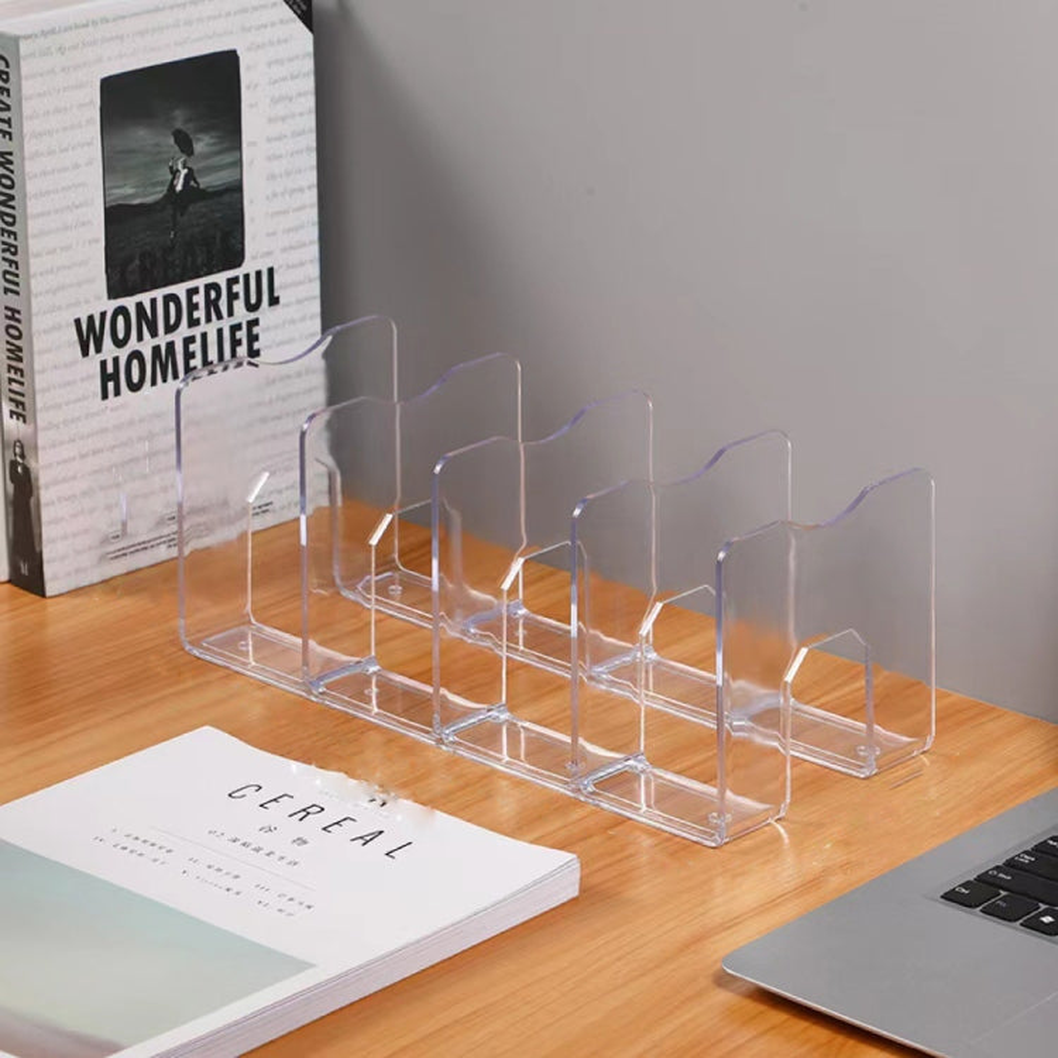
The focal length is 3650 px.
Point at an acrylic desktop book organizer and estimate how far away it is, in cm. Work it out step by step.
Pixel: (560, 588)
Endpoints: (182, 487), (933, 690)
Apparent span = sqrt((933 - 182)**2 + (690 - 487)**2) = 778 px
Actual span ~ 26.0 cm
Depth = focal length * actual span / apparent span = 3650 * 26.0 / 778 = 122.0 cm
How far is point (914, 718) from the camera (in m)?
1.170
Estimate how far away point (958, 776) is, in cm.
115.3
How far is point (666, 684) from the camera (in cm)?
121.3
